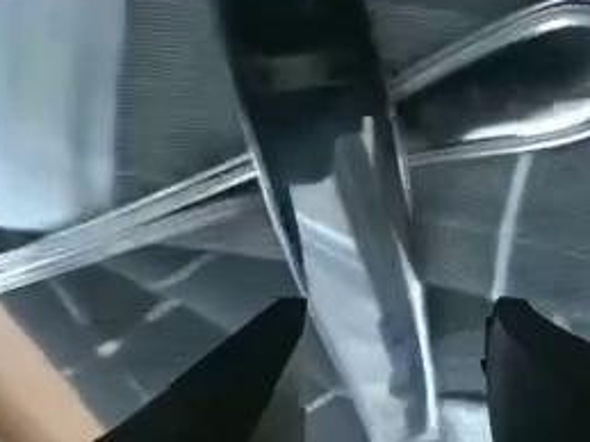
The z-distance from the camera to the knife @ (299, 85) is 0.093 metres.
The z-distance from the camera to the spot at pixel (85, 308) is 0.118 metres.
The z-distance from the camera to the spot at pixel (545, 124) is 0.102 metres.
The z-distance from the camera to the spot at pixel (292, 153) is 0.097 metres.
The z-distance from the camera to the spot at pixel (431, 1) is 0.094 metres.
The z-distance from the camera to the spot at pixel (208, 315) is 0.119 metres.
